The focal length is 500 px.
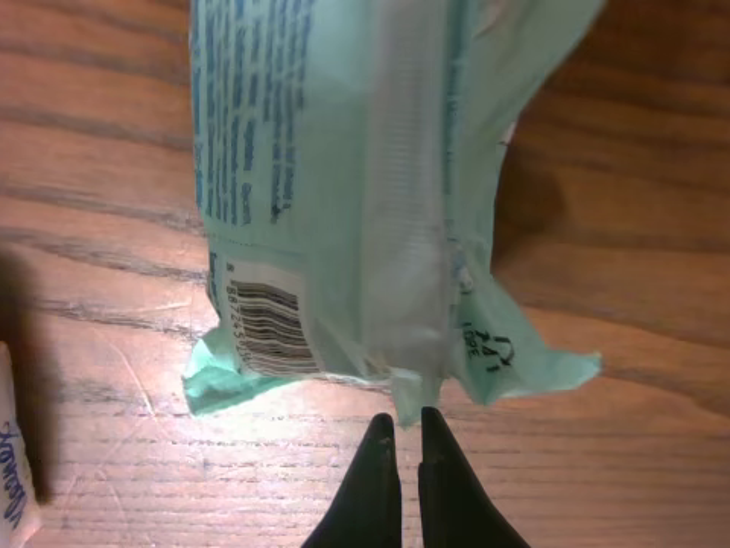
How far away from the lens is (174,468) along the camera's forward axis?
0.127 m

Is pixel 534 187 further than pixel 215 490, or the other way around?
pixel 215 490

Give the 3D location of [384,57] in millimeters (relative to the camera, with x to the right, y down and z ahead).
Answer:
(3, -28, 63)

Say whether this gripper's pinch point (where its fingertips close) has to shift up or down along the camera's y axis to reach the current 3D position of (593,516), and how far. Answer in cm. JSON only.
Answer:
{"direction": "down", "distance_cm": 3.9}

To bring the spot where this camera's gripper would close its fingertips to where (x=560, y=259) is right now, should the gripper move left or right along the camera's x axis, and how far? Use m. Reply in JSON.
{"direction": "right", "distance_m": 0.042}

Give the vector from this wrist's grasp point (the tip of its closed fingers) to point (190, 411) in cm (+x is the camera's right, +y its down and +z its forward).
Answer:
(-4.7, -0.1, 2.6)

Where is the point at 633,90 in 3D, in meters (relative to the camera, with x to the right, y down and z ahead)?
(0.059, -0.040, 0.104)

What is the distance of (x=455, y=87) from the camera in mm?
65

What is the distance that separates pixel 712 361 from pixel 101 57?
0.535 ft

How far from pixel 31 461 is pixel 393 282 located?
0.108 m

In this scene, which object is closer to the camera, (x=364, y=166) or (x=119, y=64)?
(x=364, y=166)

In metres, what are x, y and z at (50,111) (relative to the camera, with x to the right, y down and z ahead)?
(-0.060, -0.031, 0.098)

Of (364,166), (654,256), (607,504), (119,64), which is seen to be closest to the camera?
(364,166)

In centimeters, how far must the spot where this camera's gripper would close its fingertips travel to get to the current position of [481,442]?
4.7

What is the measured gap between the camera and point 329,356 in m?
0.080

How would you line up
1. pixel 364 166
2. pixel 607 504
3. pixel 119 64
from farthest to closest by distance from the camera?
pixel 607 504 → pixel 119 64 → pixel 364 166

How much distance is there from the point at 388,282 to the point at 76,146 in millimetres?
72

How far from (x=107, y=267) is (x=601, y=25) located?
11.6cm

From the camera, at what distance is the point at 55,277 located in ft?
0.356

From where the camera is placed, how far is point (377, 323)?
0.243 ft

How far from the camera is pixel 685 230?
116 millimetres

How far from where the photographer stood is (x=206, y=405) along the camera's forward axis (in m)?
0.118

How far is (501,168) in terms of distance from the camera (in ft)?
0.349

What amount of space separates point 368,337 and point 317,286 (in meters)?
0.011

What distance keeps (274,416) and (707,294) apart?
11.5 centimetres

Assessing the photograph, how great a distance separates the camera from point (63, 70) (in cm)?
9.5
